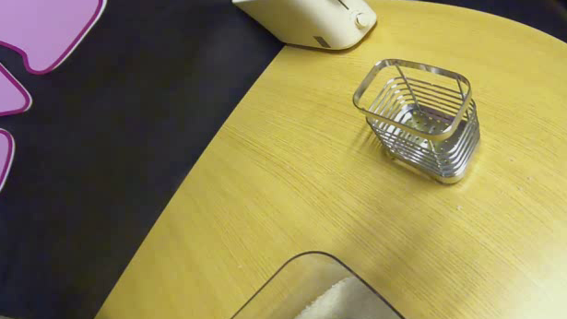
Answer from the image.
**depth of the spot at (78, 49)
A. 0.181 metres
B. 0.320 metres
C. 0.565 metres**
B

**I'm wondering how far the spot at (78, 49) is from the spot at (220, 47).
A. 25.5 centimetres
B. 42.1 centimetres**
A

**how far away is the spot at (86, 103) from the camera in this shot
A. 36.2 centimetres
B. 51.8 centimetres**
A

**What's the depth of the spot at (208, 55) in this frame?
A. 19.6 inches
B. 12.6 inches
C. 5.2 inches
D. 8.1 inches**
A

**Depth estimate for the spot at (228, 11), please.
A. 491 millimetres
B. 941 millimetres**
A

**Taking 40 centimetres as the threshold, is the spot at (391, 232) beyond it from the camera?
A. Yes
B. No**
B

